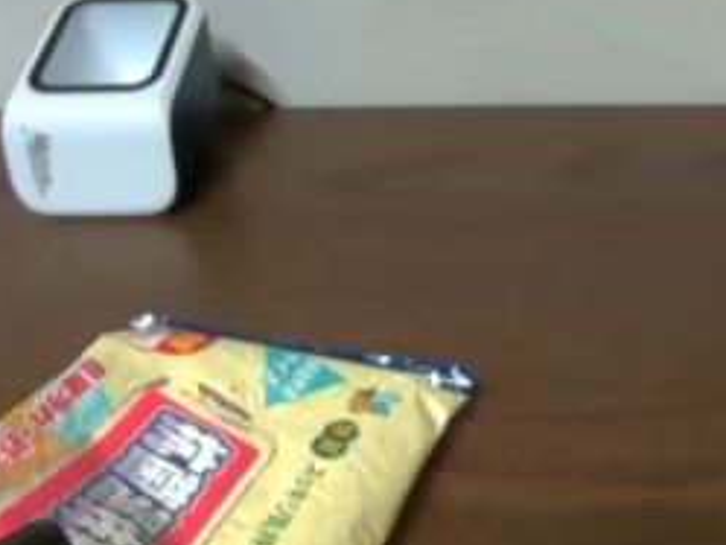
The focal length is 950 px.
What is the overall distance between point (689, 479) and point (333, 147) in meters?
0.325

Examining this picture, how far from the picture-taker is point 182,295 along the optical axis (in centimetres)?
45.6

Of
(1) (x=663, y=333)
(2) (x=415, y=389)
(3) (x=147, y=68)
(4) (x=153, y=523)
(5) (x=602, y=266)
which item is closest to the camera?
(4) (x=153, y=523)

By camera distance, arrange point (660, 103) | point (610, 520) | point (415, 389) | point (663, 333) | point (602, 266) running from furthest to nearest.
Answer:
point (660, 103) → point (602, 266) → point (663, 333) → point (415, 389) → point (610, 520)

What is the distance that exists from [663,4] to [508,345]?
0.919 ft

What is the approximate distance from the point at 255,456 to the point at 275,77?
36.8cm

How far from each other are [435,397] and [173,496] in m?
0.097

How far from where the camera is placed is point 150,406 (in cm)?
31.5

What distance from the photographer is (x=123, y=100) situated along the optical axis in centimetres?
50.0

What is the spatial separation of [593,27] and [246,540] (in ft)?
1.334

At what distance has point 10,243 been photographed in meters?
0.518

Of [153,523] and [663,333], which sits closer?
[153,523]

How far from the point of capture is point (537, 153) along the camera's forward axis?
1.773 feet

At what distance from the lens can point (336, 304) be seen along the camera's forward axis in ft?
1.420

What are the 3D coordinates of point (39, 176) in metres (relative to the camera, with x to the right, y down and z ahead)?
(-0.161, -0.050, 0.519)

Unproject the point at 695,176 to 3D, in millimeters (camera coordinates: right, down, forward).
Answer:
(182, -53, 496)

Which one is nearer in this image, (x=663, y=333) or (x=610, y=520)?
(x=610, y=520)

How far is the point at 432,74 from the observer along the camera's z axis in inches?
23.83

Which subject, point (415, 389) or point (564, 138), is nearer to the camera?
point (415, 389)

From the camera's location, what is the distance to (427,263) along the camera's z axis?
0.452 m

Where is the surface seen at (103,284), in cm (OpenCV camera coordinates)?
(-11.7, 0.5, 47.1)

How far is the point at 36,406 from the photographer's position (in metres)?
0.305

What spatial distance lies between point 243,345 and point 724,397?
18.0 centimetres
